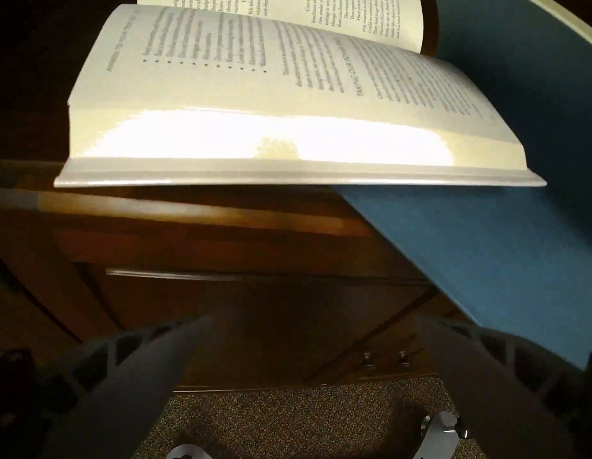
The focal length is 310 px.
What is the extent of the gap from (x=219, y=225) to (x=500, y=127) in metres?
0.174

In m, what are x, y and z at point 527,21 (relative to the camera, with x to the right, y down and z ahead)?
(0.110, -0.101, 0.121)

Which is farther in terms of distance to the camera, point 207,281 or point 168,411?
point 168,411

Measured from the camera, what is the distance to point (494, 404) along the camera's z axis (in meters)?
0.063

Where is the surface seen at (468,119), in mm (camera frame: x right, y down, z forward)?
(97, -62, 163)

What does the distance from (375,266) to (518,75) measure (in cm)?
15.4

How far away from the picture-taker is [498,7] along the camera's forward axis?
130 millimetres

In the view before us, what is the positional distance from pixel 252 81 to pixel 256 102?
1.5 centimetres

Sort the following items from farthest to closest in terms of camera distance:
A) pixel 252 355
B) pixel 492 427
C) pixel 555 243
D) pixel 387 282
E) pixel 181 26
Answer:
1. pixel 252 355
2. pixel 387 282
3. pixel 555 243
4. pixel 181 26
5. pixel 492 427

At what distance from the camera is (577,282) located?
0.554ft

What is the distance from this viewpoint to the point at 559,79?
0.136 m

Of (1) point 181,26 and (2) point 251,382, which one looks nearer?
(1) point 181,26

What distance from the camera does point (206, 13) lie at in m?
0.167

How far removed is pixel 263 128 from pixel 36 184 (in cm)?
12.1

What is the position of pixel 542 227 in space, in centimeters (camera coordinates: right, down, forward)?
(16.8, -0.2, 18.8)

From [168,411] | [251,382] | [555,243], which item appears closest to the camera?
[555,243]

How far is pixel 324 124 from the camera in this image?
0.135 meters

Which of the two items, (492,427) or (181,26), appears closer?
(492,427)

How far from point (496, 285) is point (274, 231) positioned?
0.130 meters

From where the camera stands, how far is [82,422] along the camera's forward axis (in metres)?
0.056

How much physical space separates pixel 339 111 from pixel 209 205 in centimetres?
8.1

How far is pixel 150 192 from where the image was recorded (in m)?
0.157

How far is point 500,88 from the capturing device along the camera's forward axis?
0.190 metres
